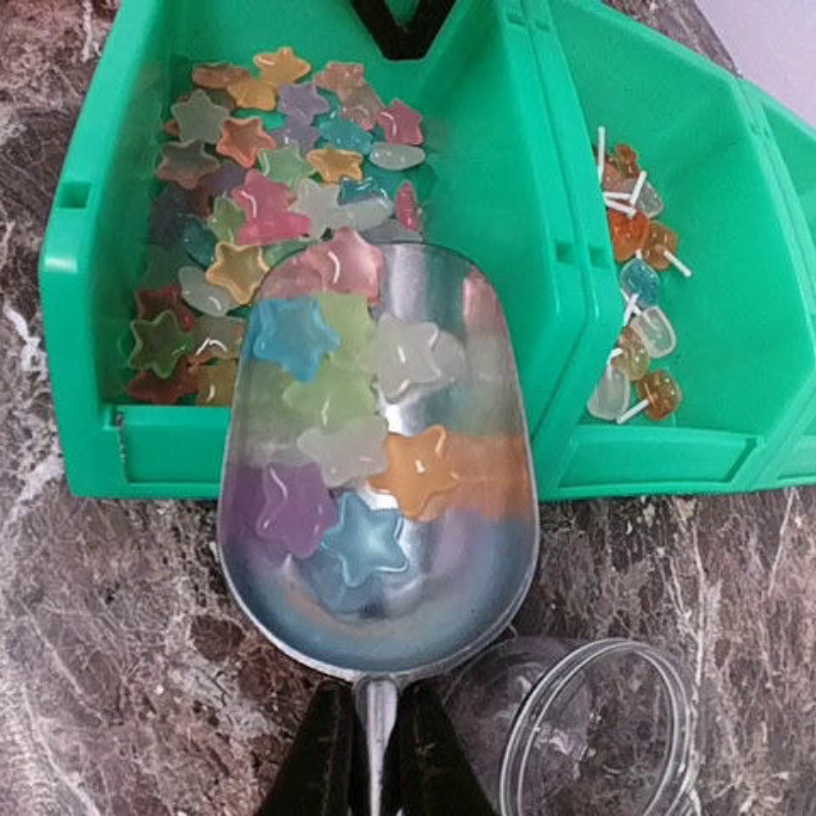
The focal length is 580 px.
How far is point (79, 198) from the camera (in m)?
0.104
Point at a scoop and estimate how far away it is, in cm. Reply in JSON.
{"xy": [393, 624], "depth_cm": 9.5}
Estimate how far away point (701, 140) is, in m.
0.217
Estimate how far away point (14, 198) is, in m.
0.186
